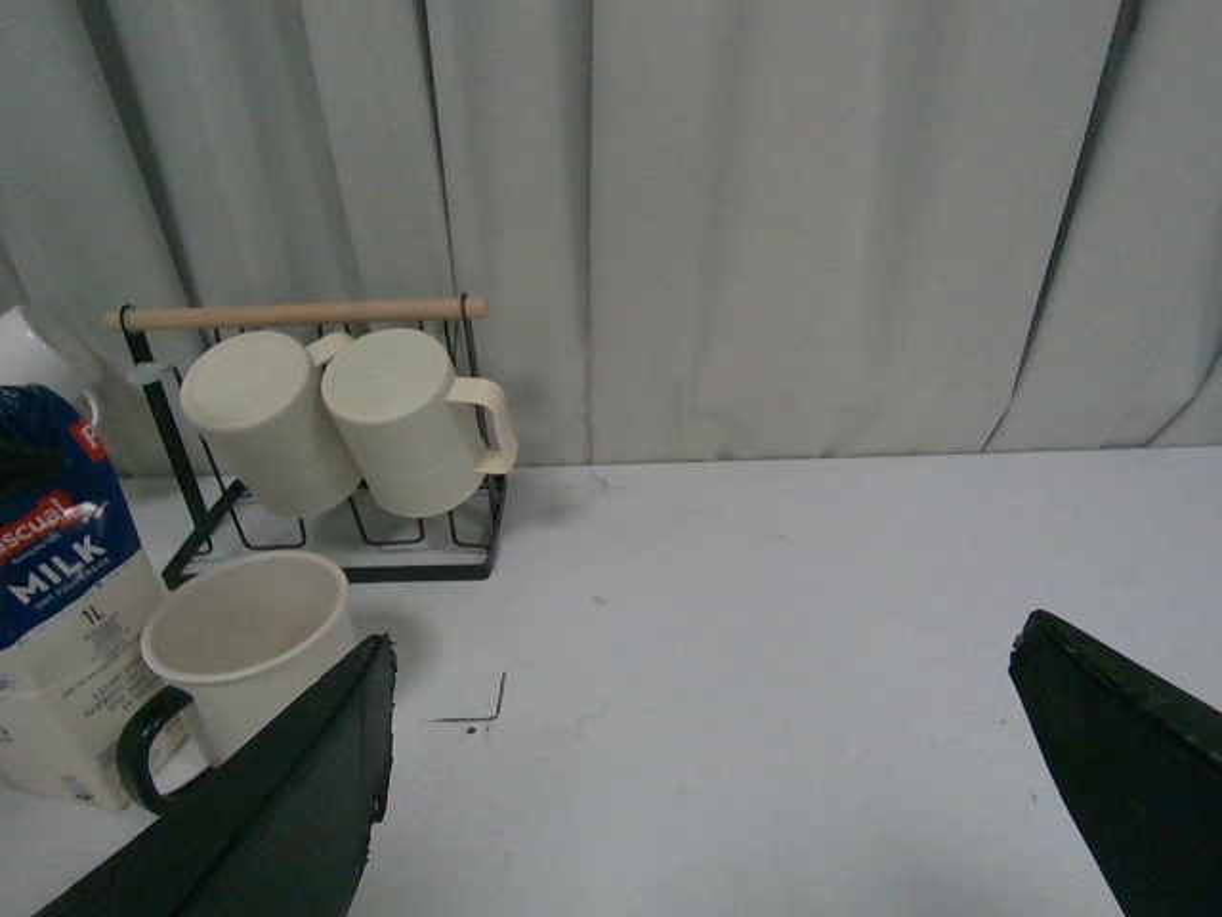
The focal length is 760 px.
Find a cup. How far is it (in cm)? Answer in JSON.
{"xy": [401, 405], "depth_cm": 42.2}
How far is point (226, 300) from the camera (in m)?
0.55
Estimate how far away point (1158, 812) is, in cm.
7.7
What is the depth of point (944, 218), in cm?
51.5
